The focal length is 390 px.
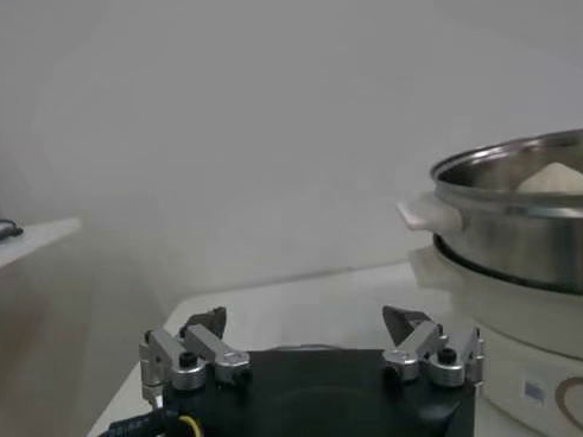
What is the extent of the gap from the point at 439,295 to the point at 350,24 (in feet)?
1.498

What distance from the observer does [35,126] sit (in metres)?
0.711

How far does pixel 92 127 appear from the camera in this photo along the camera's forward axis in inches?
27.85

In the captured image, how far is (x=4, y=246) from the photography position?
535mm

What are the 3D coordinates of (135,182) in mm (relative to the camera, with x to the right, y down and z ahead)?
(-294, -68, 731)

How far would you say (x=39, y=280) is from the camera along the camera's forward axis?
0.794 meters

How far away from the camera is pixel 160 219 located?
747mm

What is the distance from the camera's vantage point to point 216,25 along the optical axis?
65.1cm

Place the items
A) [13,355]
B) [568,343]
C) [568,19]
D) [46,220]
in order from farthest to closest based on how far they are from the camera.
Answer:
[13,355]
[46,220]
[568,19]
[568,343]

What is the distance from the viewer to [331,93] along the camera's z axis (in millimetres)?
672

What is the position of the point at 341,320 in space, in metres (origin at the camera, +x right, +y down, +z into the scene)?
(0.075, 0.152, 0.587)

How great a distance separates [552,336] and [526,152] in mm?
252

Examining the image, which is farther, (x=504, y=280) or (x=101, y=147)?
(x=101, y=147)

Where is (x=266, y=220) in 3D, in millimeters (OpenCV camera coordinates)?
(-47, 3, 737)

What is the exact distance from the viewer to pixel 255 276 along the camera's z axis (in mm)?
767

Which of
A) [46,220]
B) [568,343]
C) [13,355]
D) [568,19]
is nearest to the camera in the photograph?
[568,343]

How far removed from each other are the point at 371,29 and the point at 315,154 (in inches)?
8.79

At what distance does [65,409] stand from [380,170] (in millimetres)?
877

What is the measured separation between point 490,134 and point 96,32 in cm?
70.2

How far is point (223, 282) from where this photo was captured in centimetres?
77.5

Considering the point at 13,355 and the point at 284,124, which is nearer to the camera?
the point at 284,124

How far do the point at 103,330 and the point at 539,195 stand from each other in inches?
32.77

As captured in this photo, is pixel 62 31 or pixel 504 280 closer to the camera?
pixel 504 280
